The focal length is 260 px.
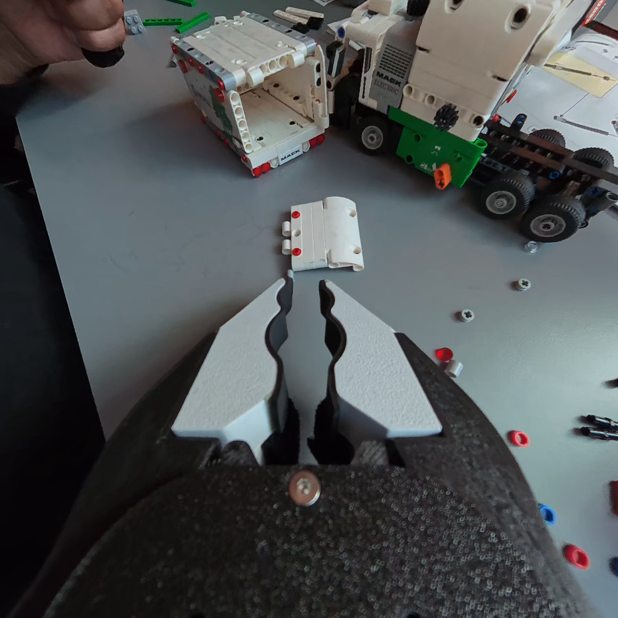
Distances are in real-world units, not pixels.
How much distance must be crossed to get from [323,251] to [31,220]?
0.788 feet

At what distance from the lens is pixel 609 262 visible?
7.00 inches

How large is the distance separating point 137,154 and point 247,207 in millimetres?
122

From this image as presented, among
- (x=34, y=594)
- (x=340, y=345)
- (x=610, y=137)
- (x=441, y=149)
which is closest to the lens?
(x=34, y=594)

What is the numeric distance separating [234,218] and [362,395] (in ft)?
0.576

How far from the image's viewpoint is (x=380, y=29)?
0.160 m

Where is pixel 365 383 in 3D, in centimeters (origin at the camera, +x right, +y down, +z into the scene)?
(1.6, 2.2, 7.5)

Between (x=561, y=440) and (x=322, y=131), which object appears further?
(x=322, y=131)

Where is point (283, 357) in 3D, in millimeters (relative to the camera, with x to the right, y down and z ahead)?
(-16, 30, 159)

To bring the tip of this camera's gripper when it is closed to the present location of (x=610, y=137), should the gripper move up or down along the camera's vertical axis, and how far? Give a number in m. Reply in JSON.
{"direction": "up", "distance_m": 0.129}

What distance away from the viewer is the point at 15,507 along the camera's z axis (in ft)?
0.464

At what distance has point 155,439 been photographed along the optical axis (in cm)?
6.2

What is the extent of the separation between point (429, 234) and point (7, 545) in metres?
0.311

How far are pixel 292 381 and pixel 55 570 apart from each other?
115 millimetres

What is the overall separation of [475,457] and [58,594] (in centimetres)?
7.8

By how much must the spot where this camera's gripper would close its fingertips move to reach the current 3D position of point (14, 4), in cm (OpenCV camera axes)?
(-22.1, -21.4, 4.3)

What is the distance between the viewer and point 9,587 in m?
0.138

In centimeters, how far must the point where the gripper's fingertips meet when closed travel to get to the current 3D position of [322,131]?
15.1

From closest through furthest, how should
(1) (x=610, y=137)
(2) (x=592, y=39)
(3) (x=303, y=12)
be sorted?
(1) (x=610, y=137), (2) (x=592, y=39), (3) (x=303, y=12)

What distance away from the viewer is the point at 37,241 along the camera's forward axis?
201 millimetres

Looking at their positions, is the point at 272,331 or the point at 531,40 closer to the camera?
the point at 272,331

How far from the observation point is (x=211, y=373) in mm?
79

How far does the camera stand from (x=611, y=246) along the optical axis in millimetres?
183

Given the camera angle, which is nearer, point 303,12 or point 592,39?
point 592,39

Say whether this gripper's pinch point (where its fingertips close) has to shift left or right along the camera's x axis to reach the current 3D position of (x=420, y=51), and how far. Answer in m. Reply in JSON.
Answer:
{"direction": "right", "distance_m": 0.065}

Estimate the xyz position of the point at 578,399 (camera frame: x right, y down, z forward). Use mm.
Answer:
(151, 51, 145)

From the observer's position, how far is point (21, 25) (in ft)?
0.676
